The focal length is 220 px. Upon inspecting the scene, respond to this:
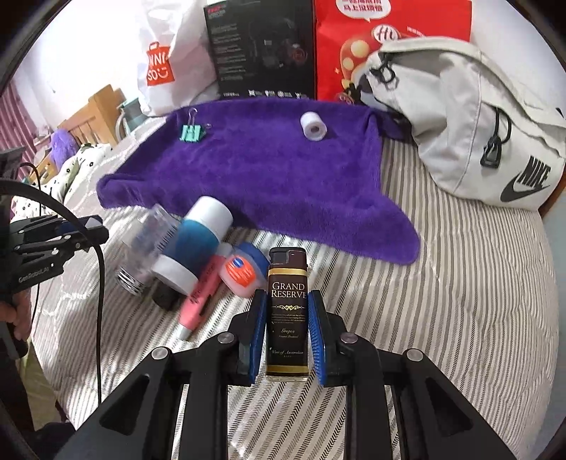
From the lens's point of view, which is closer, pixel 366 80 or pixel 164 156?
pixel 366 80

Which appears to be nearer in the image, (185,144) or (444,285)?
(444,285)

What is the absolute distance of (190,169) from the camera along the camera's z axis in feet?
0.82

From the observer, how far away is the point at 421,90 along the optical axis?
159 mm

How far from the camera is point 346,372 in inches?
2.49

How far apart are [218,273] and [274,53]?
0.36 metres

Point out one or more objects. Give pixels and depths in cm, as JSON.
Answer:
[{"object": "black lighter", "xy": [287, 311], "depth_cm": 11.3}, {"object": "small jar", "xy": [241, 272], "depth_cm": 15.4}]

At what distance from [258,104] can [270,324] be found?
31.3 centimetres

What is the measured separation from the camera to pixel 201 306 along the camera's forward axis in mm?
149

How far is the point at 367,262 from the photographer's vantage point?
169mm

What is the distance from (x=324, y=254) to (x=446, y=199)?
0.17m

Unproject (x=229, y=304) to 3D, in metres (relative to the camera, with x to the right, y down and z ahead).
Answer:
(-0.045, 0.049, 0.160)

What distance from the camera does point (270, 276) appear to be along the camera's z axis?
12.5cm

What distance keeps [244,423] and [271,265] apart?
116 mm

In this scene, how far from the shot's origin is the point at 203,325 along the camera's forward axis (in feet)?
0.50

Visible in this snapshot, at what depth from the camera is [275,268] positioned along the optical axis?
127 millimetres

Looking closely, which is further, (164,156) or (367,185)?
(164,156)

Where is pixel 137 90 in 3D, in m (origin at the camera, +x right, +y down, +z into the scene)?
(-0.433, -0.431, 0.398)
